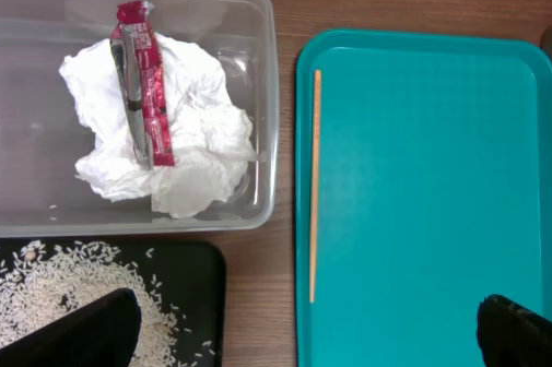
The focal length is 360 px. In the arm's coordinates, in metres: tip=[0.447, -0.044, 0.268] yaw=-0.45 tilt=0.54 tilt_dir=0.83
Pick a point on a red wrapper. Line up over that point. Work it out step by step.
Red wrapper: at (132, 28)
Where the gripper would land: (262, 230)
Offset right in the image ≈ -0.100 m
Offset up in the image ≈ 0.149 m
Image right, in the arm's axes = (cos(yaw), sin(yaw)) = (cos(-0.45), sin(-0.45)) = (0.900, -0.435)
Image up, in the arm's axes = (-sin(yaw), cos(yaw)) = (0.435, 0.900)
Move = offset right * image right + offset up * image up = -0.100 * (0.900, -0.435) + 0.149 * (0.435, 0.900) = (-0.025, 0.178) m
Target = tip + move = (0.447, -0.044) + (-0.025, 0.178) = (0.422, 0.134) m
Distance to move = sqrt((-0.025)^2 + 0.178^2) = 0.180 m
Lined up before the move (within 0.02 m)? 0.180 >= 0.02, so no
